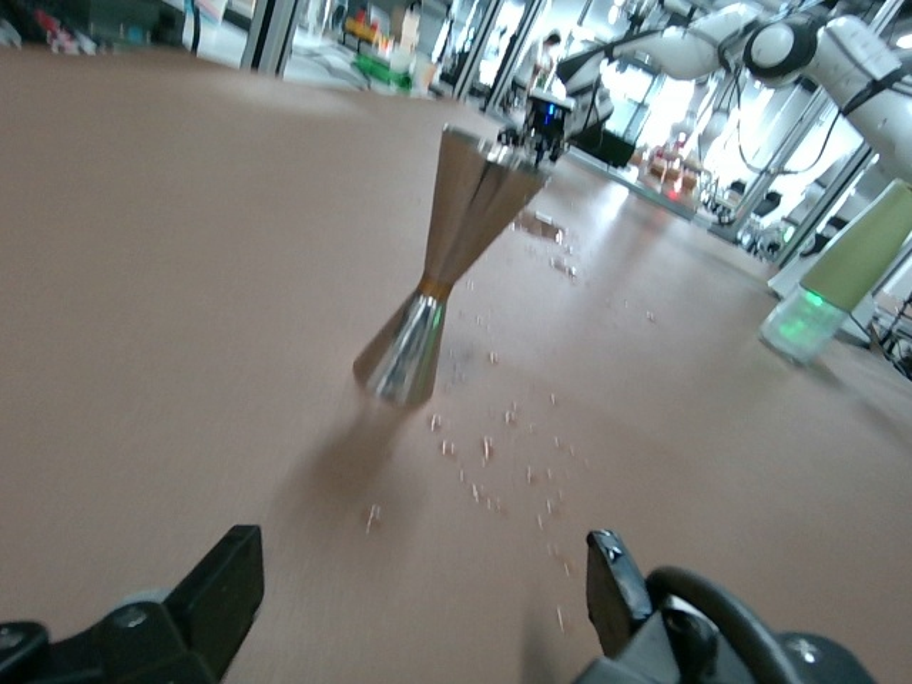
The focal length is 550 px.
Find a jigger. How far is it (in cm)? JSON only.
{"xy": [486, 181], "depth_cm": 20.6}
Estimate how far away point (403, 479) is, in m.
0.217
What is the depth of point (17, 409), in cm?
16.8
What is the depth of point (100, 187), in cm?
30.7
